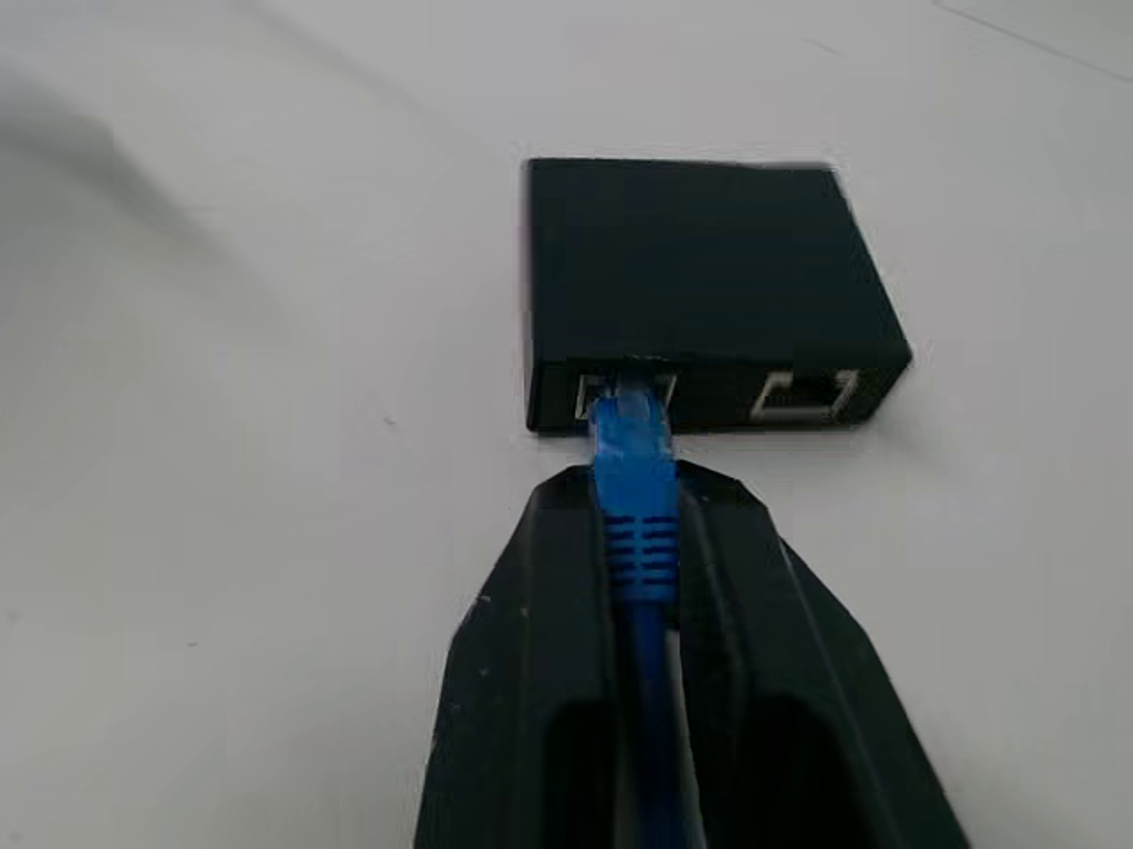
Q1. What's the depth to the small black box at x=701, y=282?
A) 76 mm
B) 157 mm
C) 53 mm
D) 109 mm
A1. D)

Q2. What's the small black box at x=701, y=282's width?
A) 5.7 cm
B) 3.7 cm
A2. A)

